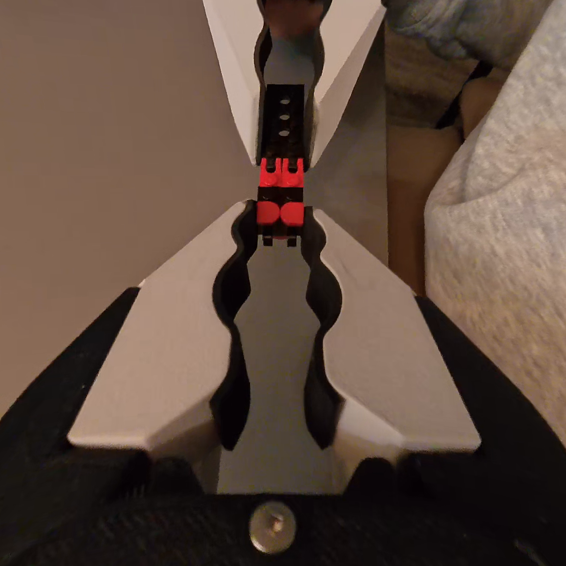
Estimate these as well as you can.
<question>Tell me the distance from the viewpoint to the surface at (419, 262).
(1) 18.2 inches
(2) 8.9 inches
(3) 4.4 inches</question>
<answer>2</answer>
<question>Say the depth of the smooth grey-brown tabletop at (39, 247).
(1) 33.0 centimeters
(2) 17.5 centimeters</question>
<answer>2</answer>
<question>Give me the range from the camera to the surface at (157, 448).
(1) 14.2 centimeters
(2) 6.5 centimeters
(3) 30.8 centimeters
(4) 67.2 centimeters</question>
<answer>2</answer>
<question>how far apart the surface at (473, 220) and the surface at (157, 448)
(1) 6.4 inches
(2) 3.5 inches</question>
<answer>1</answer>
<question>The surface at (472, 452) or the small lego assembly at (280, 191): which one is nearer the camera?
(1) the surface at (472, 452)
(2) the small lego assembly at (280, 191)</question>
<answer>1</answer>
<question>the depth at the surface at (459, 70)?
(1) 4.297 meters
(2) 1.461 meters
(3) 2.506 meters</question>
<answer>2</answer>
